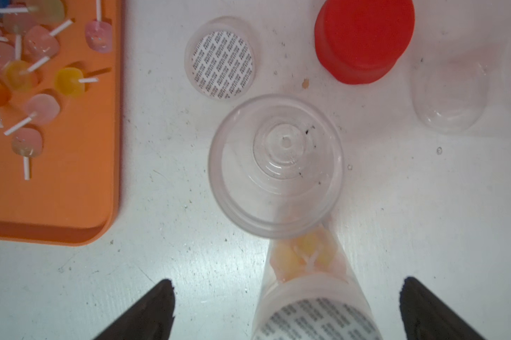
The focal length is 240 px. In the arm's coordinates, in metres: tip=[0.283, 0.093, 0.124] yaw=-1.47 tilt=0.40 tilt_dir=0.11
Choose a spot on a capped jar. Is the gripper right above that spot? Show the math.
Capped jar: pixel (316, 330)
Going straight down, the gripper lands at: (291, 292)
Error right in the image ≈ 0.009 m
Error up in the image ≈ -0.011 m
Image right, in the arm's axes = (cos(yaw), sin(yaw)) = (cos(-1.47), sin(-1.47)) = (0.101, -0.995)
Image up, in the arm's axes = (-sin(yaw), cos(yaw)) = (0.995, 0.101)
Move = error right × image right + error up × image up = 0.009 × (0.101, -0.995) + (-0.011) × (0.995, 0.101) = (-0.010, -0.010) m
New position = tip + move = (0.283, 0.093) + (-0.010, -0.010) = (0.273, 0.083) m
Distance to move = √((-0.010)² + (-0.010)²) = 0.014 m
Lined up (within 0.02 m)? 0.014 < 0.02, so yes
